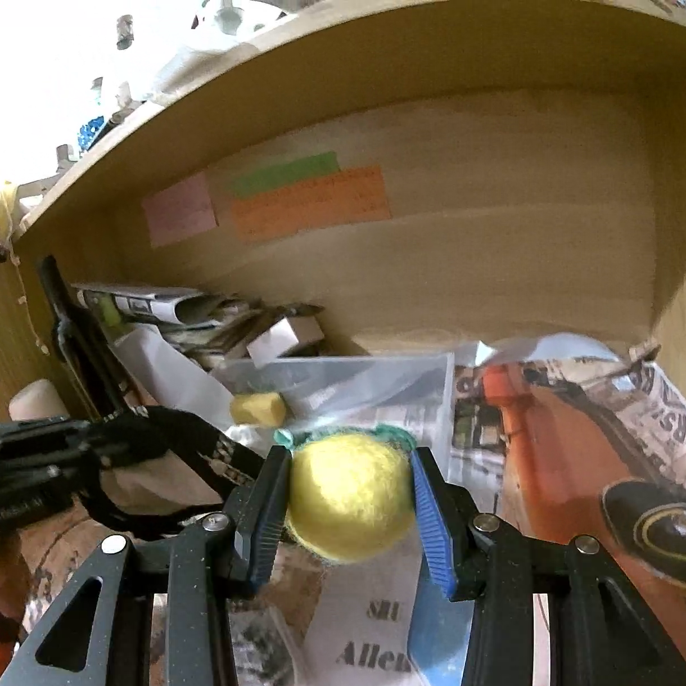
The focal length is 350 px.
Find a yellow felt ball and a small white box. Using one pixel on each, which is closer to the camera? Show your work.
Yellow felt ball: at (352, 488), depth ~ 10.4 cm
Small white box: at (289, 333), depth ~ 39.7 cm
Compare the depths: 10.4 < 39.7
Closer to the camera: yellow felt ball
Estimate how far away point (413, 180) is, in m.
0.327
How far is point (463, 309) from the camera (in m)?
0.387
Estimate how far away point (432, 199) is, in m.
0.332
